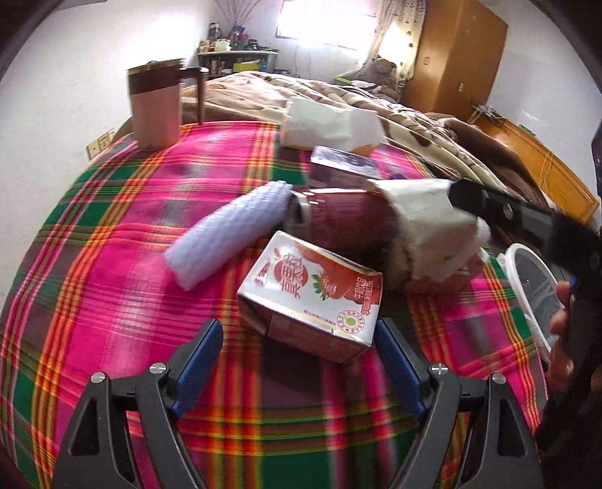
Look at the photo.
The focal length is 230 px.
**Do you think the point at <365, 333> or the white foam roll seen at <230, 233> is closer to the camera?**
point at <365, 333>

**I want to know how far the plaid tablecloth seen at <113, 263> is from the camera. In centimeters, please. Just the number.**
14.0

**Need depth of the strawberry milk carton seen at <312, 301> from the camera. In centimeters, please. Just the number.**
11.5

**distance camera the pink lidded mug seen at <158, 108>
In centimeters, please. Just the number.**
21.9

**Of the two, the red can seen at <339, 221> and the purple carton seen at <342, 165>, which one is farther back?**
purple carton

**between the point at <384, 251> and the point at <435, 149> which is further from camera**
point at <435, 149>

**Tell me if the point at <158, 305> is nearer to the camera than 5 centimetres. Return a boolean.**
false

